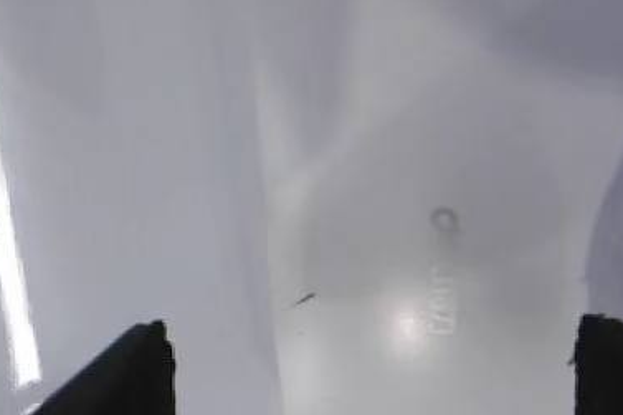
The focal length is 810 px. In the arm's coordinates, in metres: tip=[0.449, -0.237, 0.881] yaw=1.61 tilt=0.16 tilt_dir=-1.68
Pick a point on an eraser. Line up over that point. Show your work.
Eraser: pixel (448, 200)
Going straight down, the gripper lands at: (386, 298)
Error right in the picture ~ 0.010 m
Error up in the picture ~ 0.019 m
Picture right, in the arm's axes = (cos(yaw), sin(yaw)) = (cos(1.61), sin(1.61)) = (-0.039, 0.999)
Picture up, in the arm's axes = (-sin(yaw), cos(yaw)) = (-0.999, -0.039)
Move = error right * picture right + error up * picture up = 0.010 * (-0.039, 0.999) + 0.019 * (-0.999, -0.039) = (-0.019, 0.009) m
Target = tip + move = (0.449, -0.237) + (-0.019, 0.009) = (0.430, -0.228) m
Distance to move = sqrt((-0.019)**2 + 0.009**2) = 0.021 m
Lined up before the move (within 0.02 m)? 0.021 >= 0.02, so no
